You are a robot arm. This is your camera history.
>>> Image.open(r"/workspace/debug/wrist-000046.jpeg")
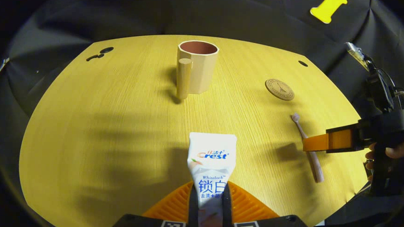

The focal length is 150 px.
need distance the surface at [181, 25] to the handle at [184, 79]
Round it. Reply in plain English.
Around 16 inches.
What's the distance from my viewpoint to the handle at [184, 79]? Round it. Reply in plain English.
Roughly 9 inches.
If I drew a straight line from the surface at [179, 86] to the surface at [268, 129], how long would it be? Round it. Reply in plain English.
Around 8 inches.
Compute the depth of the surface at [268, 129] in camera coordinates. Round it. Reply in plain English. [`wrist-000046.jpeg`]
About 11 inches.
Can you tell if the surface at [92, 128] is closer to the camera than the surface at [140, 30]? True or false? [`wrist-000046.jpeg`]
true
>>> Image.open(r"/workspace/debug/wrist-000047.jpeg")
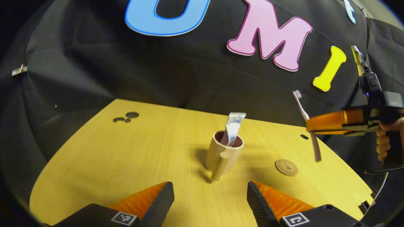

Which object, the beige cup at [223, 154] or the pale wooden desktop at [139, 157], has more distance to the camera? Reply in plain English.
The pale wooden desktop is further away.
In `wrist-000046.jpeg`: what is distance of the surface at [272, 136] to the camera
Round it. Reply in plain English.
10 inches from the camera.
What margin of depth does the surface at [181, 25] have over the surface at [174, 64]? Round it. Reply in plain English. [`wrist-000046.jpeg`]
Roughly 4 inches farther from the camera.
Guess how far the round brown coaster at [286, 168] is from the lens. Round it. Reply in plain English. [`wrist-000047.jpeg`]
The round brown coaster at [286, 168] sits about 16 inches away.
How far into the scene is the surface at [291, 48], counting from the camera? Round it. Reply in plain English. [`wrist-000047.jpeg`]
That's 19 inches.
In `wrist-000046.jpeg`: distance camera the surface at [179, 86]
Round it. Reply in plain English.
Roughly 10 inches.
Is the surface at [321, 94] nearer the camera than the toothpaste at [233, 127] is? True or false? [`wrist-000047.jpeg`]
false
